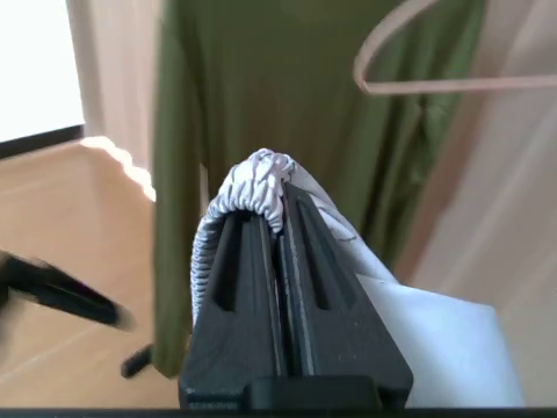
Question: Depth reading at pixel <486, 58> in centimetres? Just the number.
Answer: 57.8

Question: quick check: pixel <357, 49> or pixel <419, 262> closer to cam?
Answer: pixel <357, 49>

Question: Report the depth value at pixel <287, 72>. Report lengths in centimetres. Just the number.
Answer: 48.1

Question: For pixel <506, 43> and pixel <412, 244>, whose distance to the camera is larger?
Answer: pixel <412, 244>

Question: What is the true 3D distance from pixel <486, 58> to pixel <357, 49> in centimetres? Just the number.
Answer: 20.7

